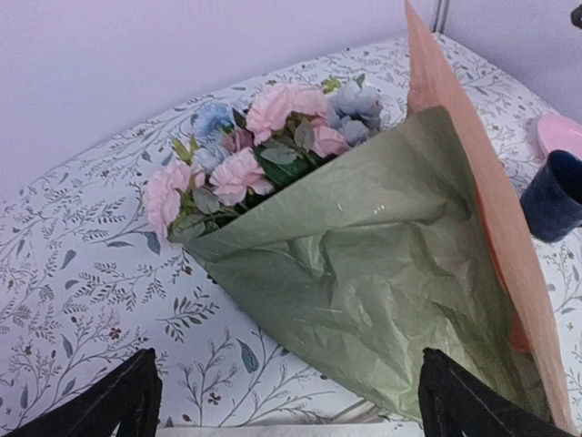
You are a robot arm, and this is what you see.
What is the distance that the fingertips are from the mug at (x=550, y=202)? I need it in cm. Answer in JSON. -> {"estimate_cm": 34.4}
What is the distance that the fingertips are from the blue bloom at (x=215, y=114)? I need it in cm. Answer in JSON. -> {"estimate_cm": 39.1}
